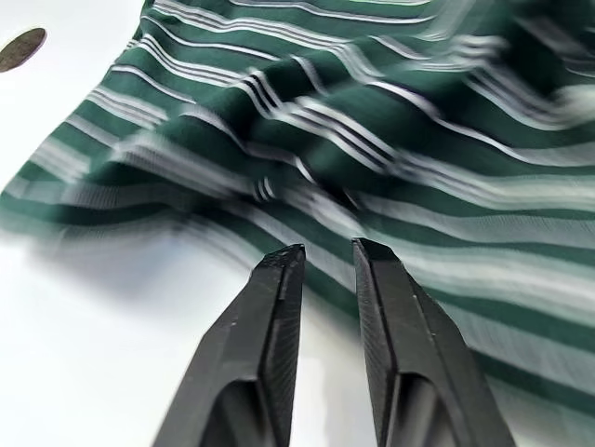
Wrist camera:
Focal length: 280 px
> Report the point-to-point distance between the point at (x=575, y=286) and the point at (x=228, y=244). I need it in millimeters. A rough figure will do.
152 mm
> What is the distance between the point at (x=314, y=153) and the point at (x=122, y=270), measured point to point in millimeters? A rough figure will do.
120 mm
> Where along the depth axis is the point at (x=129, y=174), counting from the camera in millimeters? A rough figure will do.
134 mm
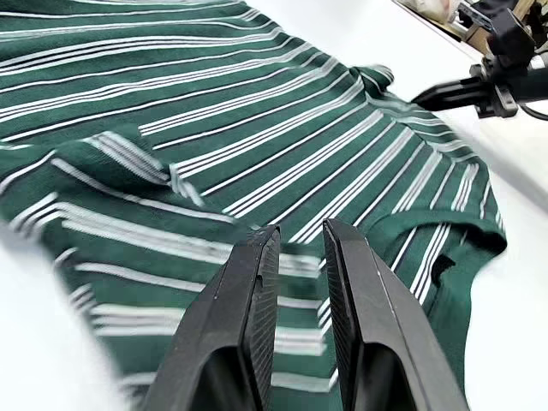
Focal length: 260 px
> Report the point-to-point distance between the point at (x=461, y=103) and the point at (x=130, y=95). I need it in millimeters. A rough figure will do.
361 mm
> What is the distance between the point at (x=179, y=186) and the point at (x=304, y=369), measured point to point in millimeters? A rough figure will do.
123 mm
> Where along the depth axis is the point at (x=130, y=95), counting from the camera in millimeters? A rough figure will do.
193 mm
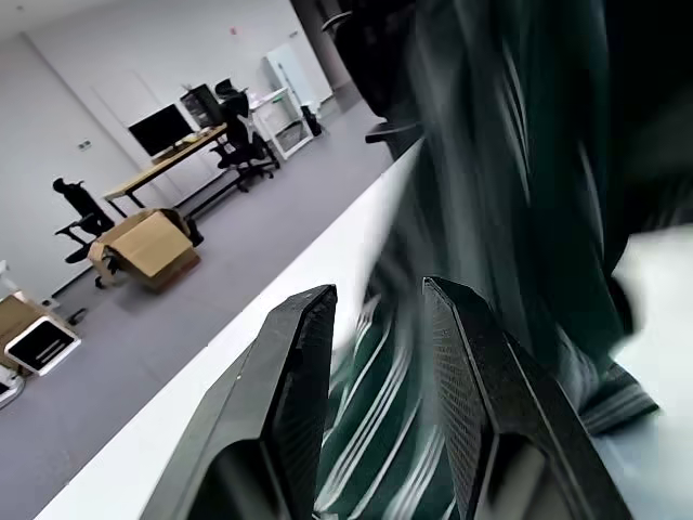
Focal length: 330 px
> Report the point-to-point distance between the point at (x=506, y=364) and the point at (x=246, y=365). I need it in millimeters. A rough figure will do.
50 mm
> What is the distance between the point at (x=267, y=337) and the point at (x=448, y=284), measured point to point in millimeters? A rough figure will do.
48 mm
> Where along the depth axis is the point at (x=285, y=351), counting from the camera in millimeters? A rough figure will do.
65 mm
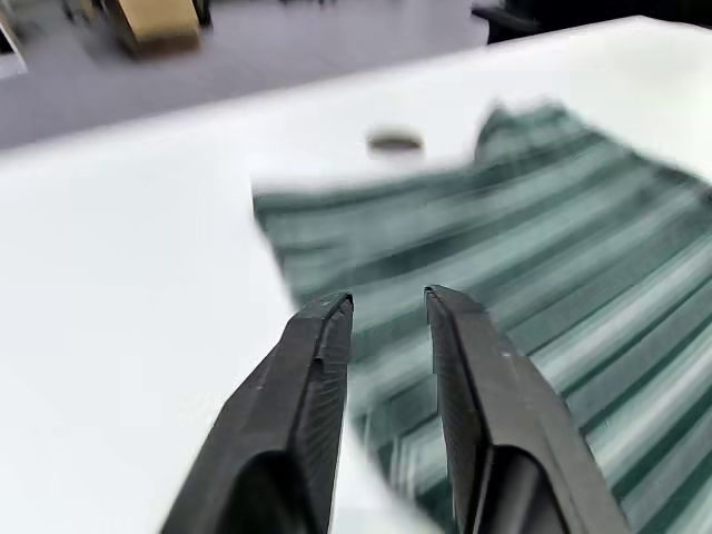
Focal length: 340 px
> Report the point-to-point distance between the point at (x=635, y=318) and the point at (x=639, y=485). I need it in millimeters. A rough figure will do.
107 mm
> What is the distance between the point at (x=463, y=357) and the point at (x=583, y=231), measured point to point in millimeters? A rough figure will do.
271 mm
> Where along the depth axis is the point at (x=639, y=485), counting from the camera in millimeters? A rough figure will do.
160 mm
